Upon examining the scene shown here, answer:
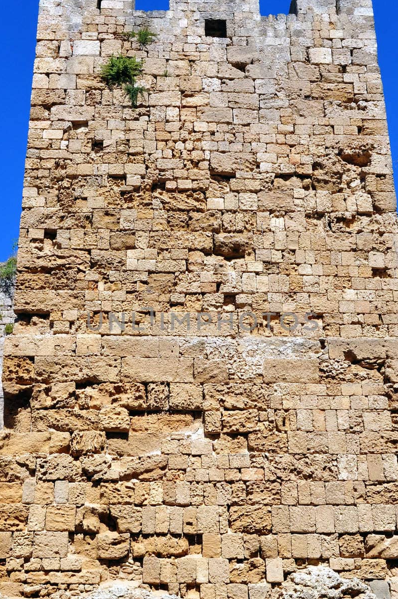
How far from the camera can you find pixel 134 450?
244 inches

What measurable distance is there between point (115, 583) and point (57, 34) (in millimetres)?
5250

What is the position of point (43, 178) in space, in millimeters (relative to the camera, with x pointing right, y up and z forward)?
(-1464, 1136, 6938)

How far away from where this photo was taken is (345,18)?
25.4ft

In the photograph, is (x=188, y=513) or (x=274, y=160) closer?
(x=188, y=513)

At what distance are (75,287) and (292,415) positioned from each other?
2.25m

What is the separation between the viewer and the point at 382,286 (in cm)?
685

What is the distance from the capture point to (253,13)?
7.64 metres

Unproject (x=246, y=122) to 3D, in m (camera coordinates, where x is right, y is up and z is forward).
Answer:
(0.46, 1.74, 7.24)

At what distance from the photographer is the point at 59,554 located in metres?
5.84

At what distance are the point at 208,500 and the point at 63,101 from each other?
158 inches

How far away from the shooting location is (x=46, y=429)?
6.23 metres

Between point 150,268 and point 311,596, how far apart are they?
311cm

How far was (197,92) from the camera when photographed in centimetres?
731

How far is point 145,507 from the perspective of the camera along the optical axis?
6.00m

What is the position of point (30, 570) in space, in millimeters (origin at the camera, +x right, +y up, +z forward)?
(-1344, -2162, 5791)

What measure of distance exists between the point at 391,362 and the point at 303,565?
1947 millimetres

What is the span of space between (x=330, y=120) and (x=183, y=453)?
11.9 feet

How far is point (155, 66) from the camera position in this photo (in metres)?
7.38
